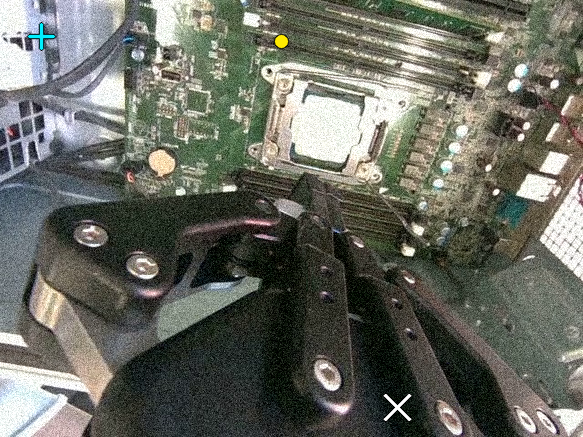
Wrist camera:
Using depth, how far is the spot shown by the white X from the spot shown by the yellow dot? 222mm
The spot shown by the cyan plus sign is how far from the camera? 171mm
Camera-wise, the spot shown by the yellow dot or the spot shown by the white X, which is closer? the spot shown by the white X
